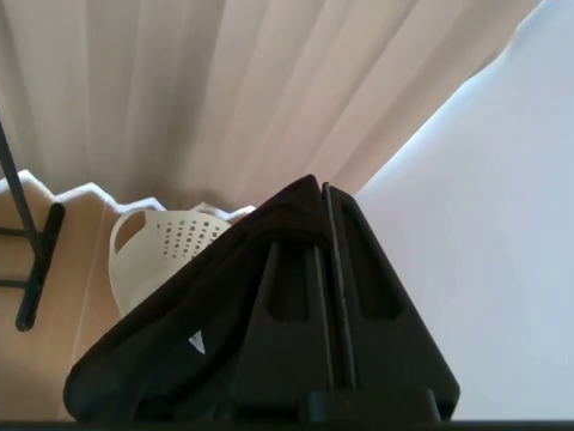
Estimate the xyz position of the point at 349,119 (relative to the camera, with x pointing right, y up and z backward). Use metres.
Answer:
(0.182, 0.280, -1.121)

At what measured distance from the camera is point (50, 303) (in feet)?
3.607

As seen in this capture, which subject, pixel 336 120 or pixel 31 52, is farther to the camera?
pixel 336 120

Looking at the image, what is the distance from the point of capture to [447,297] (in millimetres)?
876

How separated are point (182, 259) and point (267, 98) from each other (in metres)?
0.593

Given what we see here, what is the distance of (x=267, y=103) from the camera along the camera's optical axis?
1.038m

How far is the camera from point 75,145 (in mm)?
1124

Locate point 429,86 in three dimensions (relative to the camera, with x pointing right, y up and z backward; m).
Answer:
(0.365, 0.329, -0.981)

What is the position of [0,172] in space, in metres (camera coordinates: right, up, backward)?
(-0.895, 0.133, -1.198)

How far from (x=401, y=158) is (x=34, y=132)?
3.353 ft

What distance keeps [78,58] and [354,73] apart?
642 mm

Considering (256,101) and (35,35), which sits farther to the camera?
(256,101)

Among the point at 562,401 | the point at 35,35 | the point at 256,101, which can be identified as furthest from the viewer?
the point at 256,101

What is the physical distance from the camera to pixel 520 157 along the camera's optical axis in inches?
29.25

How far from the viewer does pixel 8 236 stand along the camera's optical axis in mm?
1137

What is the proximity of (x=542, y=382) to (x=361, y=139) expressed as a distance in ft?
2.601

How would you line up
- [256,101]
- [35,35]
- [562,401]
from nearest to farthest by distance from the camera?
[562,401] < [35,35] < [256,101]

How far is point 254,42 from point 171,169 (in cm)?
55.4

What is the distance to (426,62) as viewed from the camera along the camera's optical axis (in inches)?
37.03

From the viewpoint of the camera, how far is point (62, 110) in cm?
100.2

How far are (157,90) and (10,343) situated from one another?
30.56 inches

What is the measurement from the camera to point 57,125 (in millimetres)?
1058

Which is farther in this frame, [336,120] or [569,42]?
[336,120]
